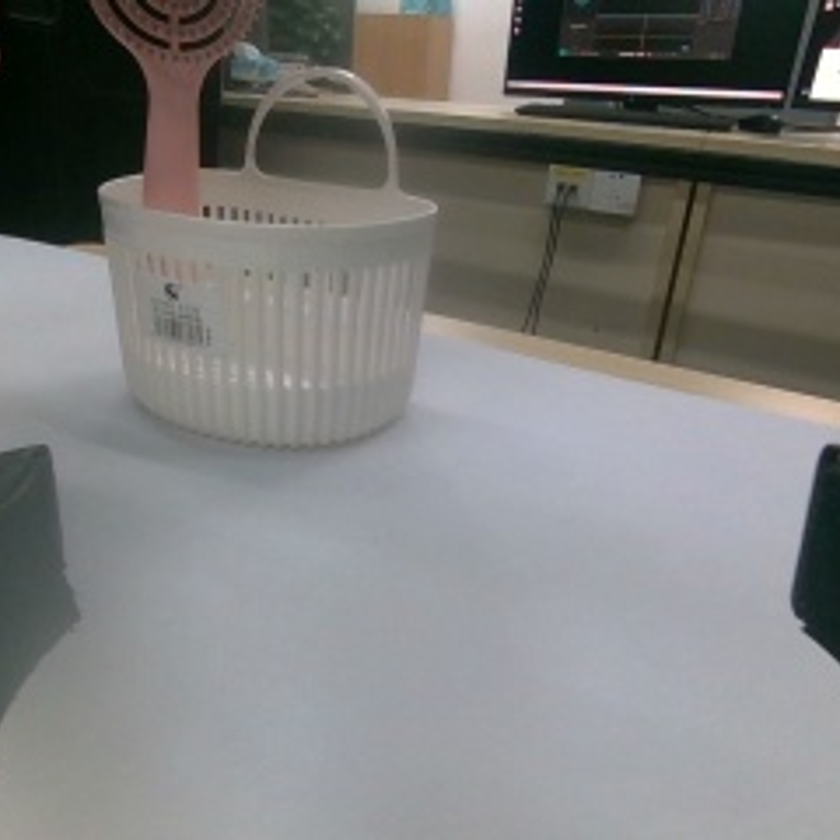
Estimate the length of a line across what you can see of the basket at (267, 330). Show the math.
Actual size ≈ 14.4 cm
Edges: (112, 285), (431, 242)
Size in pixels = √((431 - 112)² + (285 - 242)²) = 322 px
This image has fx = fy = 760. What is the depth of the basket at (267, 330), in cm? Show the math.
Distance from the camera = focal length × actual size / size in pixels = 760 × 14.4 / 322 = 34.0 cm
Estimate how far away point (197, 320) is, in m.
0.315
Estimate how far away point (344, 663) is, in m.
0.223
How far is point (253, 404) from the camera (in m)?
0.326
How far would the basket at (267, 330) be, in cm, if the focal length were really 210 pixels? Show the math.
Distance from the camera = focal length × actual size / size in pixels = 210 × 14.4 / 322 = 9.4 cm
